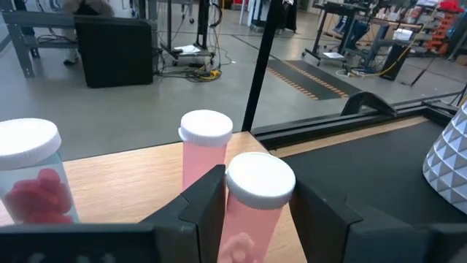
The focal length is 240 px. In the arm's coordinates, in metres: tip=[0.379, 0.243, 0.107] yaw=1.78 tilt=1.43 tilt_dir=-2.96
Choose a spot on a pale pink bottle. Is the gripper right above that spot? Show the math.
Pale pink bottle: at (252, 185)
Going straight down, the gripper lands at: (257, 174)
Gap right in the image ≈ -0.007 m
Gap up in the image ≈ -0.023 m
Image right, in the arm's axes = (cos(yaw), sin(yaw)) = (cos(1.78), sin(1.78)) = (-0.208, 0.978)
Image up, in the arm's axes = (-sin(yaw), cos(yaw)) = (-0.978, -0.208)
Move = gap right × image right + gap up × image up = -0.007 × (-0.208, 0.978) + (-0.023) × (-0.978, -0.208) = (0.024, -0.002) m
Goal = tip + move = (0.379, 0.243) + (0.024, -0.002) = (0.403, 0.241) m
Length of the move = √(0.024² + (-0.002)²) = 0.024 m
Lined up (within 0.02 m)? 0.024 ≥ 0.02, so no
